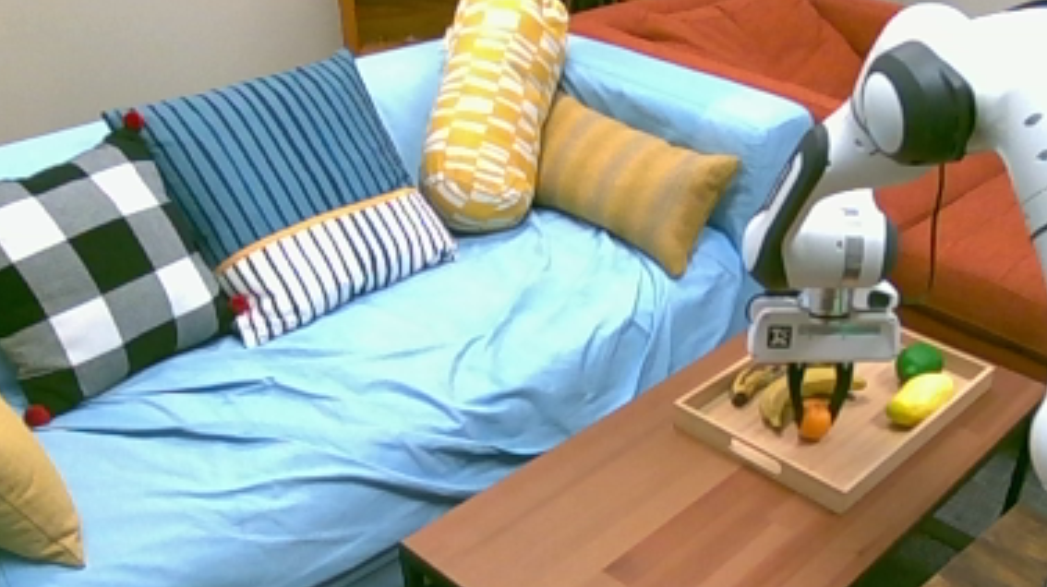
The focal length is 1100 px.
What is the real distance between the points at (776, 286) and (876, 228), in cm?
13.2
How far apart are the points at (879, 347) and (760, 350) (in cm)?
15.8
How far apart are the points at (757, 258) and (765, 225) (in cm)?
4.0
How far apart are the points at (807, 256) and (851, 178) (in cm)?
14.9
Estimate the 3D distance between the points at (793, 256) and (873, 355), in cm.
26.0
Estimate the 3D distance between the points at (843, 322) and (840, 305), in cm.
4.5
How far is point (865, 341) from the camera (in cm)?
144.6
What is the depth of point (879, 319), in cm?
143.3
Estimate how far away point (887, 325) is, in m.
1.436
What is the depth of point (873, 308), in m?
1.411
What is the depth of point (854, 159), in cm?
111.4
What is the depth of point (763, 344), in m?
1.441
